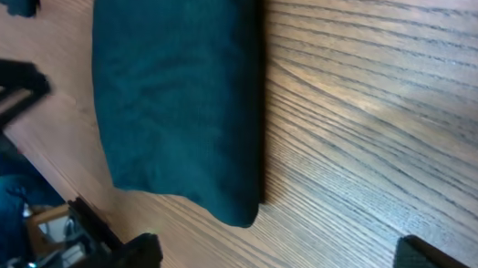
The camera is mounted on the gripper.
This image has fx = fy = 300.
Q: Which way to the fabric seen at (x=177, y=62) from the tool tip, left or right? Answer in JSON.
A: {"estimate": "left"}
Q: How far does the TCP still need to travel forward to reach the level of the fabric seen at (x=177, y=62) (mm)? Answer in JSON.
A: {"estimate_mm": 160}
